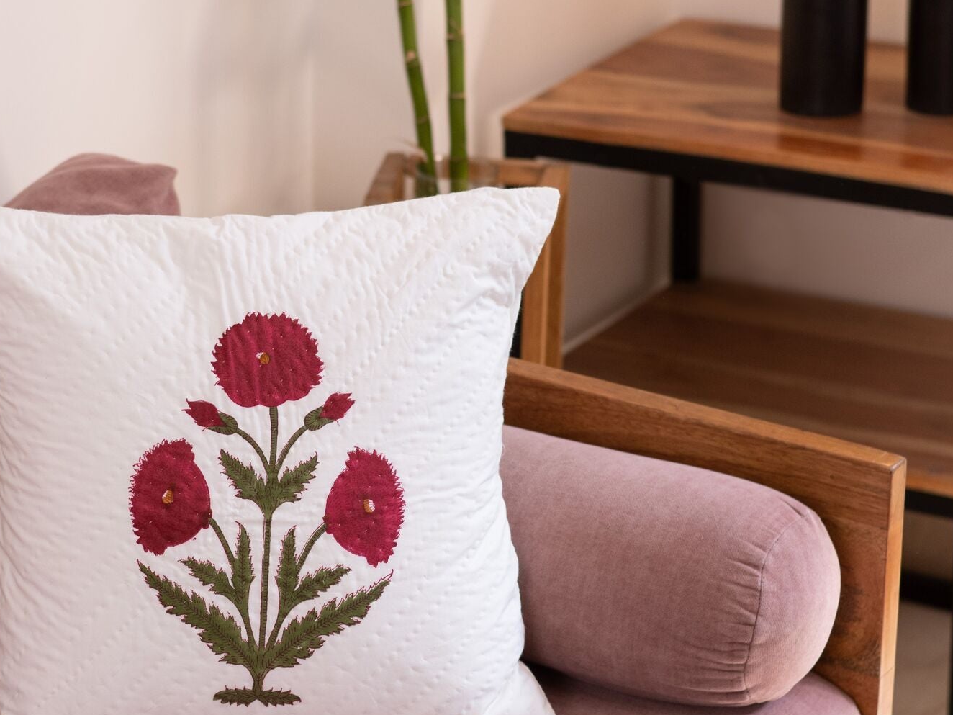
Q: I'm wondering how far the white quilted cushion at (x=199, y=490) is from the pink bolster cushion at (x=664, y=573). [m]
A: 0.347 m
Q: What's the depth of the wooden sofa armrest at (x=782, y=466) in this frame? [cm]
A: 223.4 cm
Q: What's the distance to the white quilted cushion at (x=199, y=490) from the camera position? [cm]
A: 207.5 cm
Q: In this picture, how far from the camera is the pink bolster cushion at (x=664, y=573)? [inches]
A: 84.4 in
